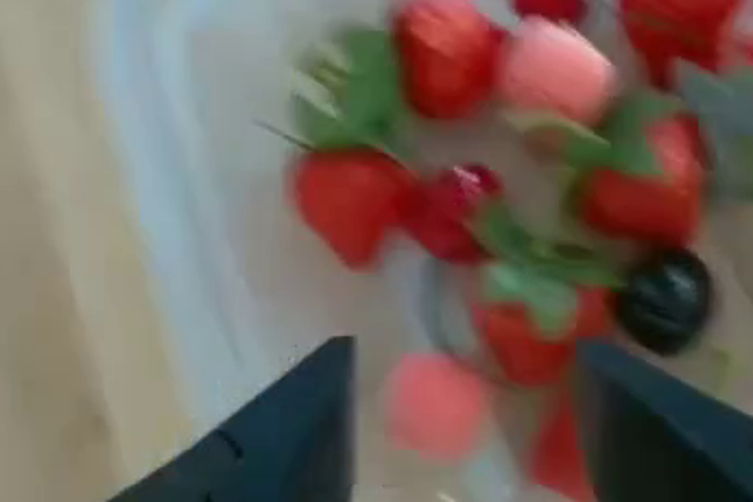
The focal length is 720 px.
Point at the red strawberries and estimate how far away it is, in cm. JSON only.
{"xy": [441, 46], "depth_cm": 17.1}
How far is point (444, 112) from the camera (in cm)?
17.7
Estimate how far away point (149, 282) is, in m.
0.212
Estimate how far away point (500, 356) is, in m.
0.162
